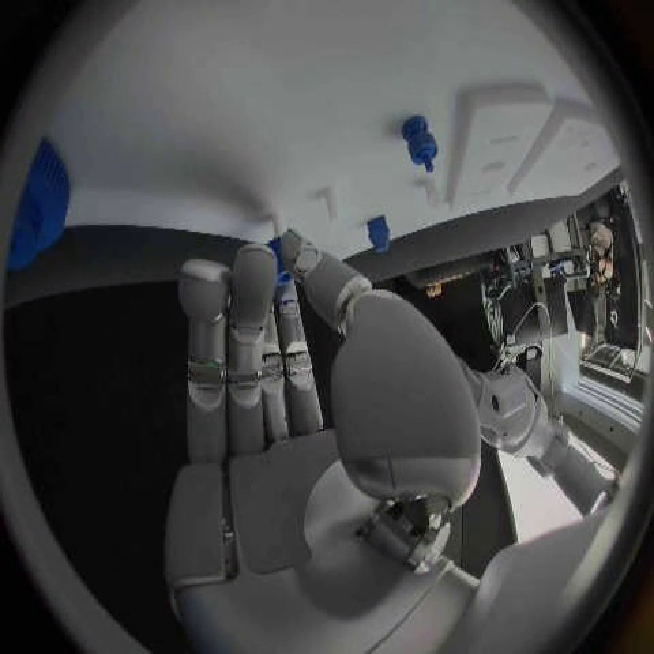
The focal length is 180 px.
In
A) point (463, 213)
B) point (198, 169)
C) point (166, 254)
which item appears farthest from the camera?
point (463, 213)

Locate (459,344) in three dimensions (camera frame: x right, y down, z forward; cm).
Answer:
(206.0, 19.3, 228.3)

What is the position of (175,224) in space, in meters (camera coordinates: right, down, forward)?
(-0.090, -0.051, 0.085)

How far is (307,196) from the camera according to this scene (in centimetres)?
10.8

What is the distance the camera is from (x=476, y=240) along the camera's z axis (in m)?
0.297

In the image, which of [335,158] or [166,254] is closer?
[335,158]

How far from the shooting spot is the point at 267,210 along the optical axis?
111mm

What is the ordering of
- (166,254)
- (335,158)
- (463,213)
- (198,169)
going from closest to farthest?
(198,169) → (335,158) → (166,254) → (463,213)

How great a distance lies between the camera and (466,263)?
3.355 ft

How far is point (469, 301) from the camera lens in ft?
6.841

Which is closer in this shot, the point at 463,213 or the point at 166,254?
the point at 166,254

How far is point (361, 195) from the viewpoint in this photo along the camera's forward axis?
0.388 feet

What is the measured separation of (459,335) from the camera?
89.38 inches

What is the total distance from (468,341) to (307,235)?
2.968 m

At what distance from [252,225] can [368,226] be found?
10.3cm

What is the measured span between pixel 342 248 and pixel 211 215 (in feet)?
0.518

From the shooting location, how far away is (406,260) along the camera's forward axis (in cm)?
39.4

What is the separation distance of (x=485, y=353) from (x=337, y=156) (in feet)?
9.854

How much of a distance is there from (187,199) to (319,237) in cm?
12.3

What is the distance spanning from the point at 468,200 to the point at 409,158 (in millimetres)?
99

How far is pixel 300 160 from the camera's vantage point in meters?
0.077

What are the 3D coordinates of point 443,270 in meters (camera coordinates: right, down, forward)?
(0.889, -0.336, 1.145)

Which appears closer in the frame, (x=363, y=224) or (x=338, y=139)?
(x=338, y=139)
